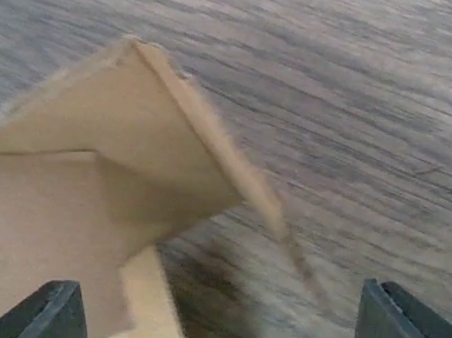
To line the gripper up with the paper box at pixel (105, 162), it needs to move 1.2 in left.
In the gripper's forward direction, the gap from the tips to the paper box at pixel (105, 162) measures 2.0 in.
